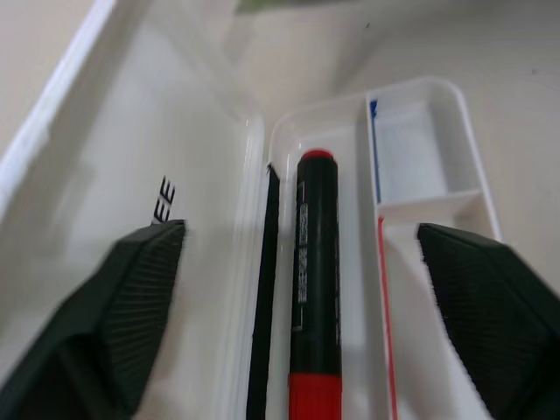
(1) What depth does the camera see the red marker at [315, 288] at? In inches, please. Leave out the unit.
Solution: 5.7
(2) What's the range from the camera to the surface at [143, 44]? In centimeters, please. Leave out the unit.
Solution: 12.3
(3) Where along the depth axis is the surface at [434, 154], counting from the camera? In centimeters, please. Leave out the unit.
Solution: 16.6
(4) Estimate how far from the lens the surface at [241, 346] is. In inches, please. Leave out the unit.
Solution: 5.7
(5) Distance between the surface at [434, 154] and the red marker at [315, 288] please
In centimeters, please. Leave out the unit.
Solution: 8.7
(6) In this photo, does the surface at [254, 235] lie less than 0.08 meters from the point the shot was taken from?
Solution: nope
